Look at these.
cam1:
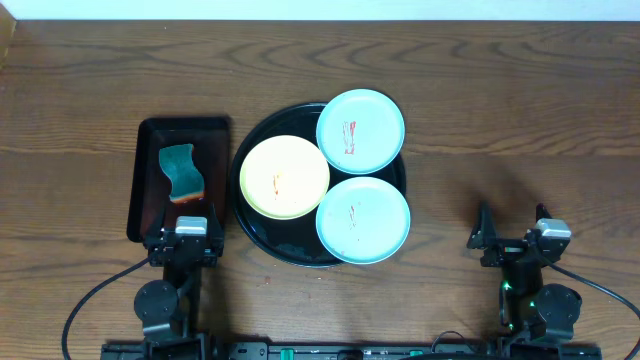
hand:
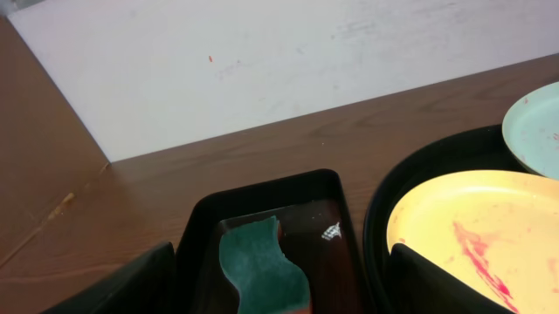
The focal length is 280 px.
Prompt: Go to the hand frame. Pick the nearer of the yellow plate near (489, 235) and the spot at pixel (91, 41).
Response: the yellow plate near (489, 235)

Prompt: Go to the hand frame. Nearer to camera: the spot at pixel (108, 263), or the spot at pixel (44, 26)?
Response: the spot at pixel (108, 263)

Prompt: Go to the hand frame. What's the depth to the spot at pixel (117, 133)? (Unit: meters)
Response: 0.633 meters

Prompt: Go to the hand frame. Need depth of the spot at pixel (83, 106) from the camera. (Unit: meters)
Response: 0.603 meters

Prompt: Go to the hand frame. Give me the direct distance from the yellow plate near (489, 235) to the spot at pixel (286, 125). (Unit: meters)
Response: 0.401 meters

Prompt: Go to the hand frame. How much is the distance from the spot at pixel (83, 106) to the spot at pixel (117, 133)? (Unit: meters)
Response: 0.084 meters

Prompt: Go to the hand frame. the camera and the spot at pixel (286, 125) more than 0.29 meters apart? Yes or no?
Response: yes

